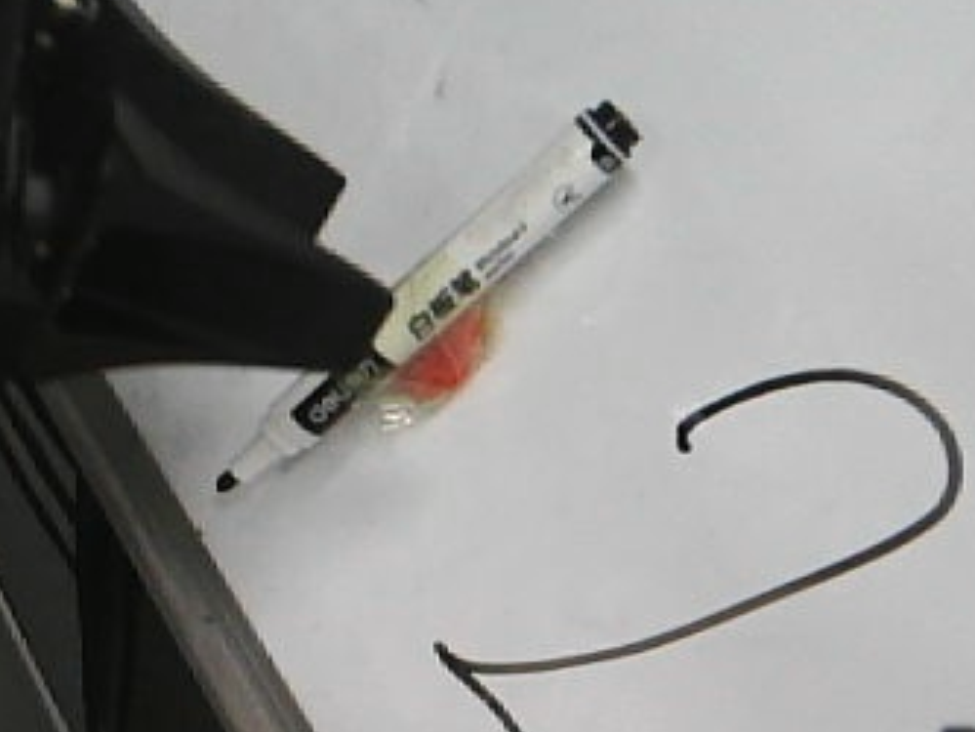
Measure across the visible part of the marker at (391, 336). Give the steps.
True span: about 13.4 cm
Edge pixels: (226, 490), (625, 119)
Span in pixels = sqrt((625 - 226)^2 + (490 - 119)^2) = 545 px
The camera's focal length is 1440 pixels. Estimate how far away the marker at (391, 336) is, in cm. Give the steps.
Distance from the camera = focal length * true span / span in pixels = 1440 * 13.4 / 545 = 35.4 cm
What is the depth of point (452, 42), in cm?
38.7
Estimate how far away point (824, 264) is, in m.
0.32
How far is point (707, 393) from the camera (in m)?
0.32
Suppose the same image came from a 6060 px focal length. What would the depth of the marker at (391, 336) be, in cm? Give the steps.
Distance from the camera = focal length * true span / span in pixels = 6060 * 13.4 / 545 = 149.0 cm
